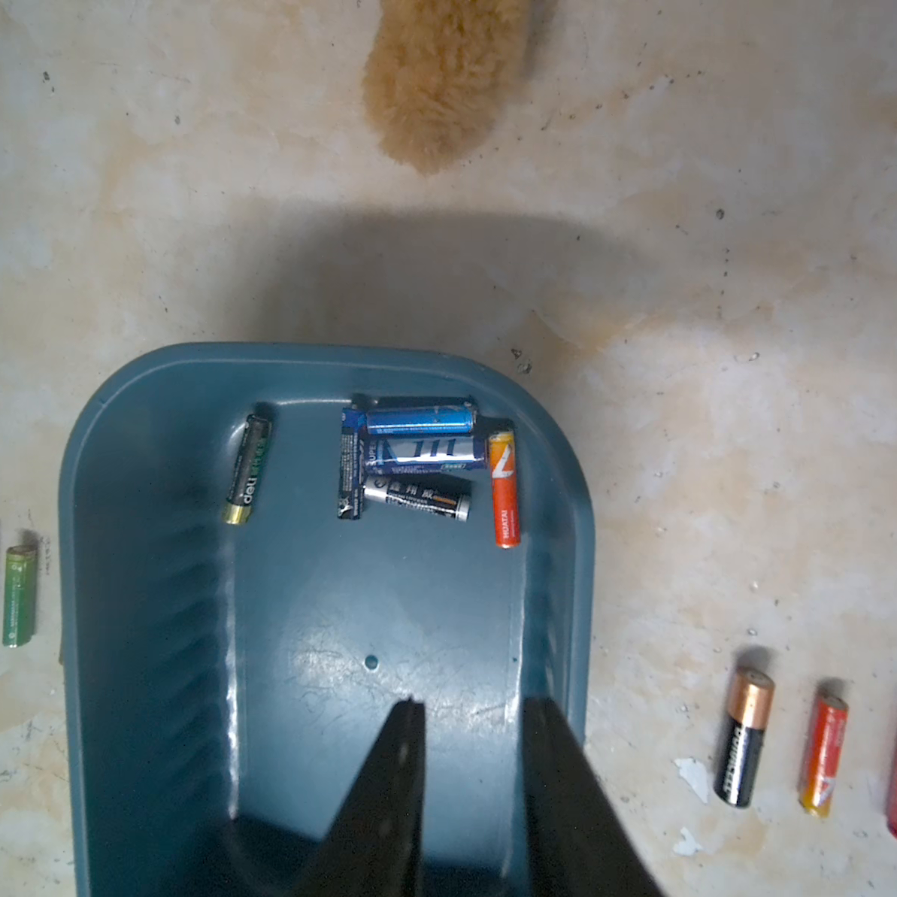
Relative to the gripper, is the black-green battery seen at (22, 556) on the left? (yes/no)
yes
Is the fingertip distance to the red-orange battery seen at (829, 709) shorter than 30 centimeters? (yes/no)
yes
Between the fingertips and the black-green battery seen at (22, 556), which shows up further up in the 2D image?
the black-green battery seen at (22, 556)
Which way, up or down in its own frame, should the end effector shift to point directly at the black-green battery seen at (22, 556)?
down
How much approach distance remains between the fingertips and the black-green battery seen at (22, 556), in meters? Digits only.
0.120
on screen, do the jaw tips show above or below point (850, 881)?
above
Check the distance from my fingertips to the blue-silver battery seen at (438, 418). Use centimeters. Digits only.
11.7
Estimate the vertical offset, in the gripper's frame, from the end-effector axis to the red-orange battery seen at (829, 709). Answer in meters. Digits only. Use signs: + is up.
-0.084
